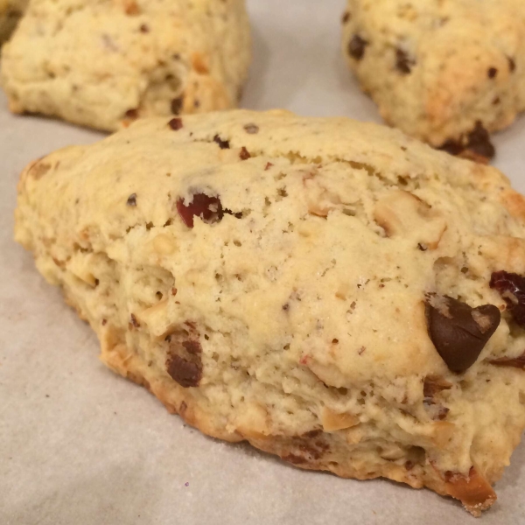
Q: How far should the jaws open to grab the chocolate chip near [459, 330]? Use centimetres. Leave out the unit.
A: 1.0
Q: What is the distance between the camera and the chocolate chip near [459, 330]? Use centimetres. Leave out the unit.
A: 12.4
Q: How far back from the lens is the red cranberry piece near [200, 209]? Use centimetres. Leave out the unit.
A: 13.7
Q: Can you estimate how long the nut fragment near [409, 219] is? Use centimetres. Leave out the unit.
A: 1.1
